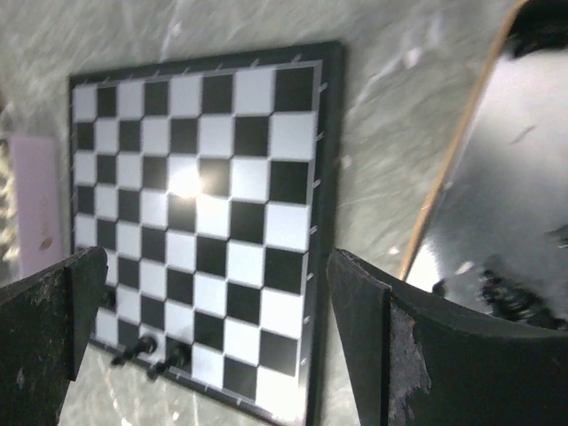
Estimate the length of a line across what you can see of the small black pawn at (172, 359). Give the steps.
True span ≈ 4.0 cm
Endpoints: (147, 372), (190, 351)
Span in pixels = √((190 − 147)² + (372 − 351)²) = 48 px
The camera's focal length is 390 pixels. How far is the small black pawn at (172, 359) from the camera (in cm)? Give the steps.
Distance = focal length × true span / span in pixels = 390 × 4.0 / 48 = 32.5 cm
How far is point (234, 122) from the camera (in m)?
0.291
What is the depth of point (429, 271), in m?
0.241
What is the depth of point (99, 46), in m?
0.384
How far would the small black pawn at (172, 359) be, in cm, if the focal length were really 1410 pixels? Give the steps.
Distance = focal length × true span / span in pixels = 1410 × 4.0 / 48 = 117.5 cm
